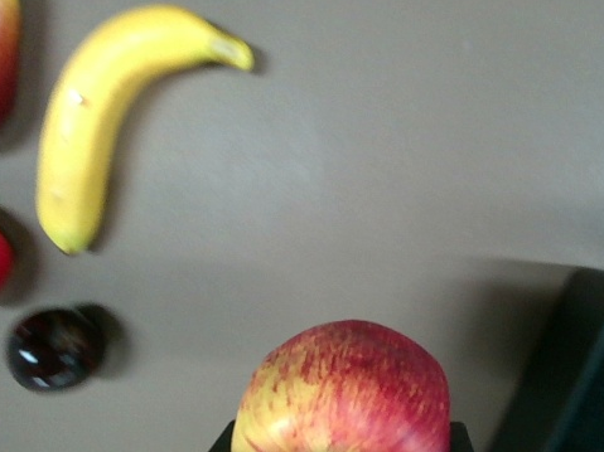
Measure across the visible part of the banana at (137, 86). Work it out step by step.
Actual span ≈ 16.4 cm
Edge pixels: (35, 199), (201, 17)
Span in pixels = sqrt((201 - 35)^2 + (199 - 17)^2) = 246 px
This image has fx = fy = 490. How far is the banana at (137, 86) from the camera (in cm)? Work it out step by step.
Depth = focal length * actual span / span in pixels = 490 * 16.4 / 246 = 32.7 cm
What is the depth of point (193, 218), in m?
0.352
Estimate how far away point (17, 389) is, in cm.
38.8
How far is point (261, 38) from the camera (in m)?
0.327
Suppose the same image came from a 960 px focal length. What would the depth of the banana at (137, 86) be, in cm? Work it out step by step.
Depth = focal length * actual span / span in pixels = 960 * 16.4 / 246 = 64.0 cm
